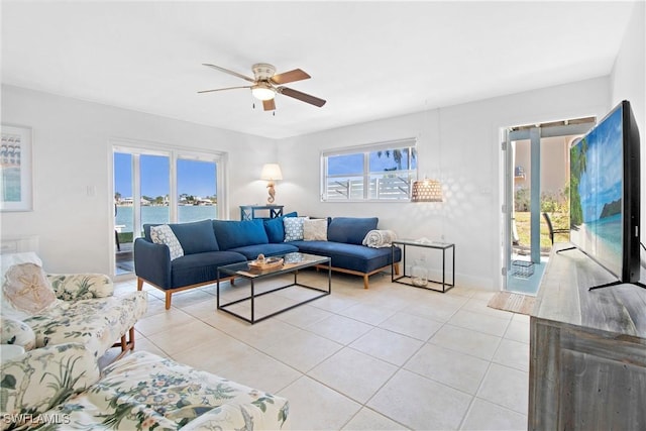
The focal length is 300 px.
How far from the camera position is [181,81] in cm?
316

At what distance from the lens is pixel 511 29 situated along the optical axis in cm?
222

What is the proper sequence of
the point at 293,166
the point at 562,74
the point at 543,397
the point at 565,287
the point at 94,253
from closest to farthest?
the point at 543,397 → the point at 565,287 → the point at 562,74 → the point at 94,253 → the point at 293,166

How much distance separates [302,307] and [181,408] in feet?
7.17

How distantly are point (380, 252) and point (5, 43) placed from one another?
4.21 m

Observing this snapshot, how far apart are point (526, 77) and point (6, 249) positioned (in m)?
5.79

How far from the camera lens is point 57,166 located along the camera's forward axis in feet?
11.8

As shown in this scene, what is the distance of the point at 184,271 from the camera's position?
3246 millimetres

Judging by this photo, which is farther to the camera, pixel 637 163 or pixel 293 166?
pixel 293 166

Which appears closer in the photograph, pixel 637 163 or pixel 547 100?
pixel 637 163

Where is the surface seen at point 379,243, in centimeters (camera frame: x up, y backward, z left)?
(-40, -420, -79)

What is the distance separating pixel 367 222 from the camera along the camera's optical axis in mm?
4664

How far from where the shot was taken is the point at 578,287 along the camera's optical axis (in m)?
1.38

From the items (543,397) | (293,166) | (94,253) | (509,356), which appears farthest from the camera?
(293,166)

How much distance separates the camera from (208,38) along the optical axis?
7.60ft

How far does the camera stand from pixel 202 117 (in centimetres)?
460

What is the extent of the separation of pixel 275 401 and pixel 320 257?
2655 millimetres

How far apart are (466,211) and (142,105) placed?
4.57 m

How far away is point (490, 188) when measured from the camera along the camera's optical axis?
3.73m

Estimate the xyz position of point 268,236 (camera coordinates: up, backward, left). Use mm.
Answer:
(-352, -4918, 897)

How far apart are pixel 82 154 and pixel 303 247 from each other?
10.3 ft

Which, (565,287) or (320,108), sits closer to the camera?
(565,287)

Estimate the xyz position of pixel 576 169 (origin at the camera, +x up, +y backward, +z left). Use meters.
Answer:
(0.33, -2.08, -1.78)
